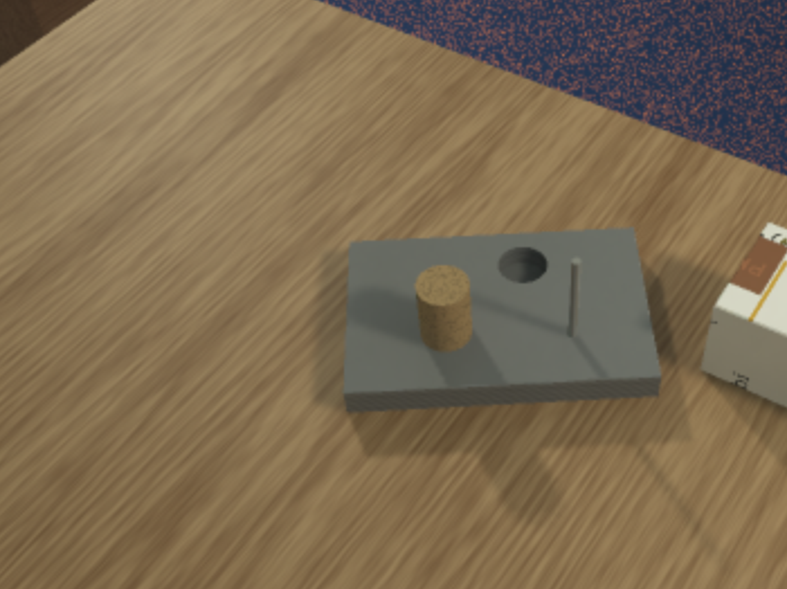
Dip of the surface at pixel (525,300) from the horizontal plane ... 0°
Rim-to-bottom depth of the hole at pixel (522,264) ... 0.012 meters
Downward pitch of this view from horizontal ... 48°
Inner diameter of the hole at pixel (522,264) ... 0.025 meters
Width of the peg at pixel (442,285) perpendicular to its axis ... 0.025 meters
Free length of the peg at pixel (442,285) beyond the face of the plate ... 0.033 meters
